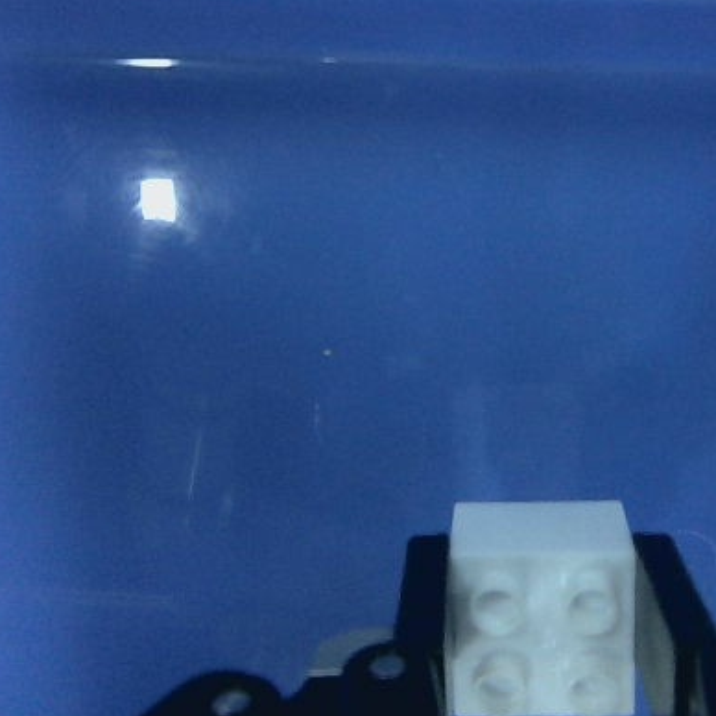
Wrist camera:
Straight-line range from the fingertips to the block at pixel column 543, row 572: 21 mm.
